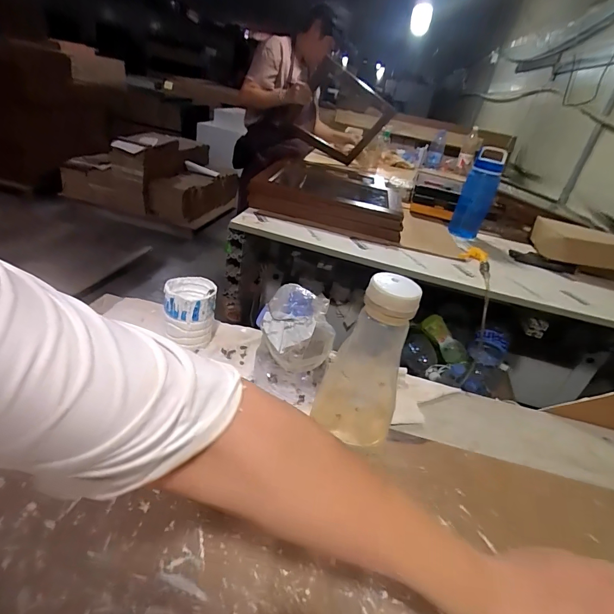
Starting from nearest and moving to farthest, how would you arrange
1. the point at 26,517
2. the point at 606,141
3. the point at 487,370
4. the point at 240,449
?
the point at 240,449 → the point at 26,517 → the point at 487,370 → the point at 606,141

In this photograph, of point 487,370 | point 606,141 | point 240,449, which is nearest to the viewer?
point 240,449

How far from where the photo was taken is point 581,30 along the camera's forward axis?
1.85m

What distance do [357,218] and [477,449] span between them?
0.85m

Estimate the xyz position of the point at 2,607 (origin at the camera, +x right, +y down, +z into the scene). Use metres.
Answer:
(-0.204, 0.202, 0.259)

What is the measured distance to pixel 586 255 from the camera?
47.27 inches

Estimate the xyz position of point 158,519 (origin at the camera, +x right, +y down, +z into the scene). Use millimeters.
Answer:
(-128, 182, 331)

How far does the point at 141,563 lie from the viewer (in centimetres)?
30.0

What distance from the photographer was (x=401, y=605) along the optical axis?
0.31m

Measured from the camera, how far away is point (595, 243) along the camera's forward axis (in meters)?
1.19

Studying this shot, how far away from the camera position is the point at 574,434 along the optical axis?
53.3cm

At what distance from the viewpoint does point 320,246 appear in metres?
1.07

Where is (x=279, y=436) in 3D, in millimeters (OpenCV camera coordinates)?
(-16, 73, 217)

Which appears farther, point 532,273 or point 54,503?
point 532,273

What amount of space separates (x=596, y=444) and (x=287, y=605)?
0.47 meters

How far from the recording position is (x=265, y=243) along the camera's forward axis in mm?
1487

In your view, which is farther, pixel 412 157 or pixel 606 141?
pixel 412 157

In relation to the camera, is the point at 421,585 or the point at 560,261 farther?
the point at 560,261

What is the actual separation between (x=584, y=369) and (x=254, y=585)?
4.767 ft

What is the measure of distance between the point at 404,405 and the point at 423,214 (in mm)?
1153

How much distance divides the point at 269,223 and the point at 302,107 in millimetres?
1066

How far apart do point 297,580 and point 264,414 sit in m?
0.18

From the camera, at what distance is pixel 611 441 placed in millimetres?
539
